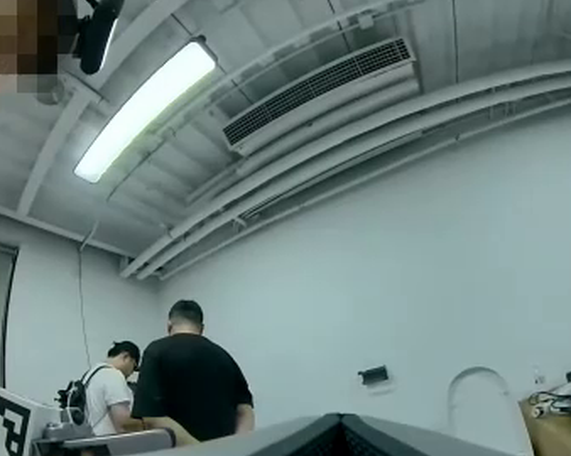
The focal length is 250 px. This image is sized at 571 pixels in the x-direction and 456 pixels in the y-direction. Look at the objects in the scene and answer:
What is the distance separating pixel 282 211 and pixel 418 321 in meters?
1.378

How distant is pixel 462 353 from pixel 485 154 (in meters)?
1.442

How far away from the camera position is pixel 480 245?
131.4 cm

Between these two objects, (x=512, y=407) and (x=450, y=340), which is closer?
(x=512, y=407)

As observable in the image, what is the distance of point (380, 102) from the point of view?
1529mm

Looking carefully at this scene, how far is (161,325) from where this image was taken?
274.6cm

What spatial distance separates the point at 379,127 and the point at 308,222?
904 millimetres

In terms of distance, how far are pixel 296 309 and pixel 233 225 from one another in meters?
1.041

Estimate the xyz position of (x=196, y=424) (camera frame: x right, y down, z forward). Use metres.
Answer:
(-0.369, 0.692, 0.773)

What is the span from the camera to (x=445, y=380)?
1.113 metres

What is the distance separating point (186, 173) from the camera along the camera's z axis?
225.0cm

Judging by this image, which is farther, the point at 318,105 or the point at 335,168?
the point at 335,168

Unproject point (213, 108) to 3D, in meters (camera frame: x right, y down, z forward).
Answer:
(-0.503, -0.817, 1.785)

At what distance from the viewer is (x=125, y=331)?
94.54 inches

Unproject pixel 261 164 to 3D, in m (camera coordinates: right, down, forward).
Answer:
(-0.178, -0.451, 1.896)

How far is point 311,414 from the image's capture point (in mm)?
1481

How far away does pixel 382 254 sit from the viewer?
5.471ft

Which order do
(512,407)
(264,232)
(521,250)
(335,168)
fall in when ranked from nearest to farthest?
(512,407) < (521,250) < (335,168) < (264,232)

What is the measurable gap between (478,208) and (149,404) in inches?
80.20

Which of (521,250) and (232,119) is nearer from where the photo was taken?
(521,250)

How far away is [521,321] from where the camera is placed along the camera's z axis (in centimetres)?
99.5

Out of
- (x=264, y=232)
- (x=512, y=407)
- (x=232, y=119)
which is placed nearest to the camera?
(x=512, y=407)

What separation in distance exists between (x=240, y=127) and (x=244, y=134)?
5.0 cm
